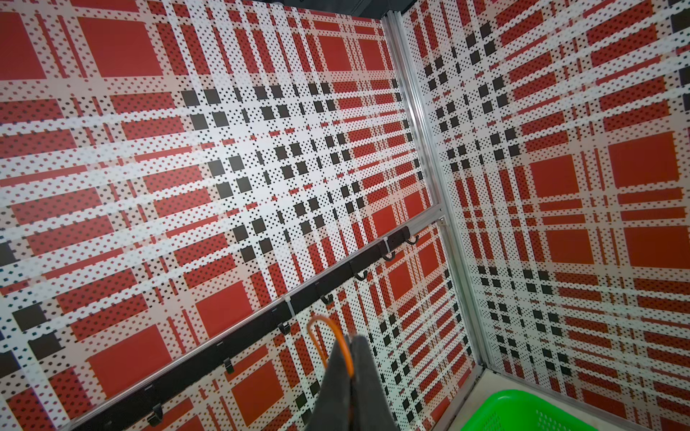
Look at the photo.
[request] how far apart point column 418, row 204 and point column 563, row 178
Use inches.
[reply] 11.7 inches.
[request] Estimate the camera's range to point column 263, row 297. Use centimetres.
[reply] 41.0 centimetres.
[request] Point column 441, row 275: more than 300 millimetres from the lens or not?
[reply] Yes.
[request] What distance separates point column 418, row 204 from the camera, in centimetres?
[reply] 65.7 centimetres.
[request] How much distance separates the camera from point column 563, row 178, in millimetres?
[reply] 476 millimetres.
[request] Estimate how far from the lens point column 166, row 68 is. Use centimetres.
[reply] 35.0 centimetres.
